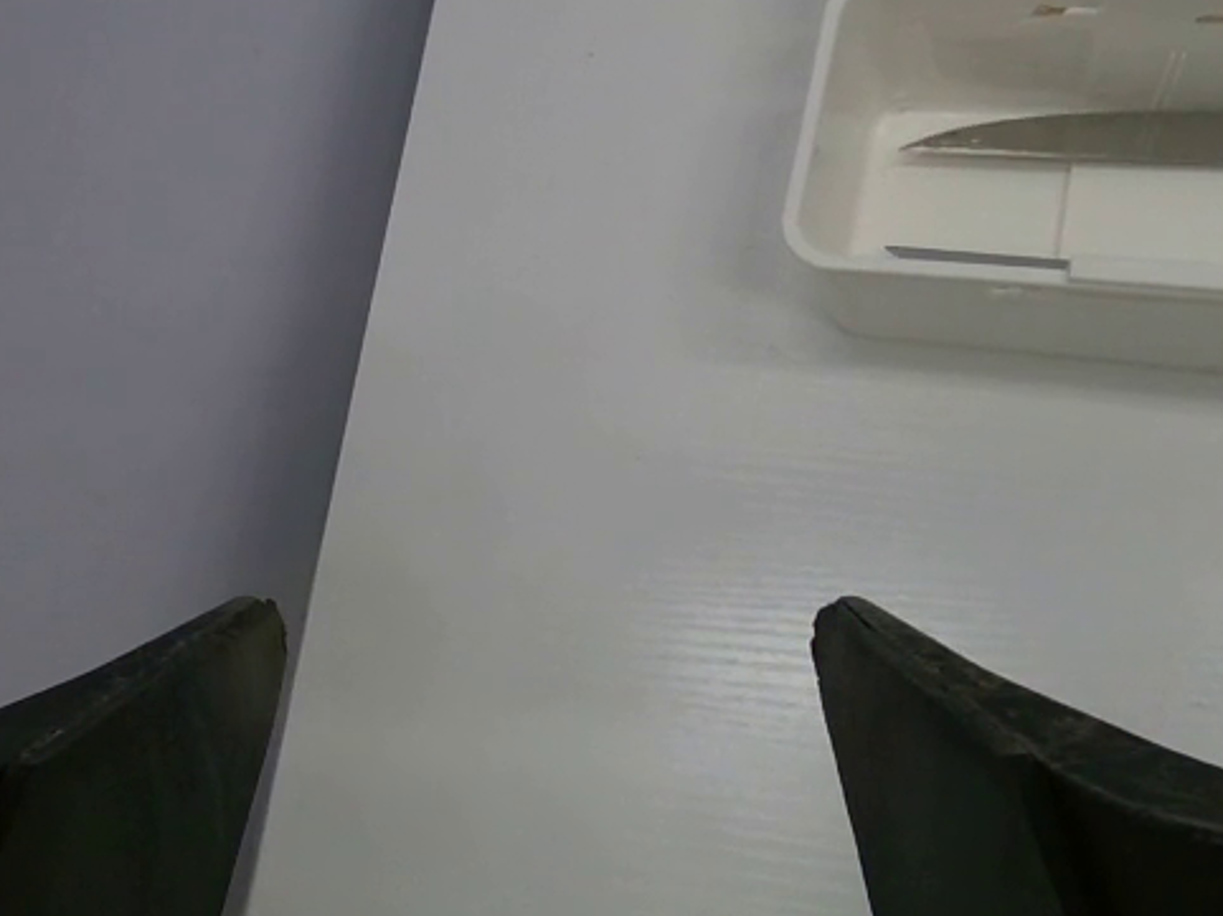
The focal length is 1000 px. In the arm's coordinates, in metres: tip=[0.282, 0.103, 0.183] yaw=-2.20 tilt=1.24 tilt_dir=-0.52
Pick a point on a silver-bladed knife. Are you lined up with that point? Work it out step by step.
Silver-bladed knife: at (1178, 140)
Spot straight below the gripper: (729, 729)
Offset right in the image ≈ 0.152 m
Offset up in the image ≈ 0.170 m
Image right, in the arm's axes = (cos(yaw), sin(yaw)) = (cos(-2.20), sin(-2.20)) = (-0.589, -0.808)
Image up, in the arm's axes = (-sin(yaw), cos(yaw)) = (0.808, -0.589)
Move = offset right × image right + offset up × image up = 0.152 × (-0.589, -0.808) + 0.170 × (0.808, -0.589) = (0.048, -0.223) m
New position = tip + move = (0.282, 0.103) + (0.048, -0.223) = (0.330, -0.120) m
Length of the move = √(0.048² + (-0.223)²) = 0.228 m
Lined up (within 0.02 m)? 0.228 ≥ 0.02, so no
